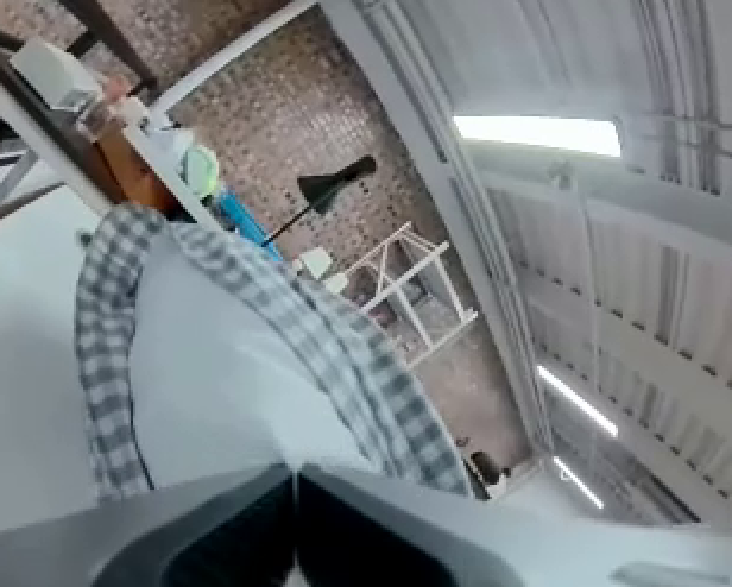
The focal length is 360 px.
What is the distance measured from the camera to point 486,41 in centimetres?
231.3

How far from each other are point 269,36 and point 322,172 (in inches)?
47.01

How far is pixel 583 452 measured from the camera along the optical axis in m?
5.03

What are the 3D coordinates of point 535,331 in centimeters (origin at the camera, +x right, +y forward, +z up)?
(237.3, 496.9, -52.2)

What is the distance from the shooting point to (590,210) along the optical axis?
2.26 metres

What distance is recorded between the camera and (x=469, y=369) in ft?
15.98

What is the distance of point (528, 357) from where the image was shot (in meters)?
4.58

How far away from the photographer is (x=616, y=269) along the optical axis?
2.90m

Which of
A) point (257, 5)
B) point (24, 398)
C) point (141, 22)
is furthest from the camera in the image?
point (257, 5)

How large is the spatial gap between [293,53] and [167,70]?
1.00 meters

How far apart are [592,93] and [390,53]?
164.4cm

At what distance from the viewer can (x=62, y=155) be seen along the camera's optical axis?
19.82 inches

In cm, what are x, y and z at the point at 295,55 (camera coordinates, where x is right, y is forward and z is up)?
(-48.7, 252.4, 190.5)

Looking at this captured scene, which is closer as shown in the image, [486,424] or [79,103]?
[79,103]

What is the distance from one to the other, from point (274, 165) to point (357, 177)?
220.0 centimetres

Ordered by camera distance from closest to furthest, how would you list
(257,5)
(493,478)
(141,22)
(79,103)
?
1. (79,103)
2. (141,22)
3. (257,5)
4. (493,478)

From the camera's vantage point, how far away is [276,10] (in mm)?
2326

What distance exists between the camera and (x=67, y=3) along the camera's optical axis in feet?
1.79

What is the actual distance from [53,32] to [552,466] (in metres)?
7.77

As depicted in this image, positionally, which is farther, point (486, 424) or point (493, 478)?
point (486, 424)

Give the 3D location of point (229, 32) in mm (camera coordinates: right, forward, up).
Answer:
(-952, 2242, 2019)

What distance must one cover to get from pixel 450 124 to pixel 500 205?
1243 mm
